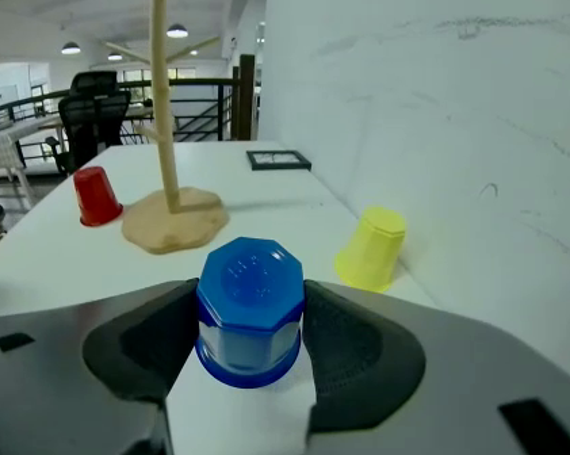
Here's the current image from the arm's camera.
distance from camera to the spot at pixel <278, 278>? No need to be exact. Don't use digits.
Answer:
Four inches.
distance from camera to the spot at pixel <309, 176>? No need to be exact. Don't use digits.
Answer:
Nineteen inches.
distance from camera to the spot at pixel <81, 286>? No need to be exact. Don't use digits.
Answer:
Six inches.
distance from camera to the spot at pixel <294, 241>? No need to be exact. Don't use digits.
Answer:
Eleven inches.
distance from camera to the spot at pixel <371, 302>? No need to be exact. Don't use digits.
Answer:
Three inches.
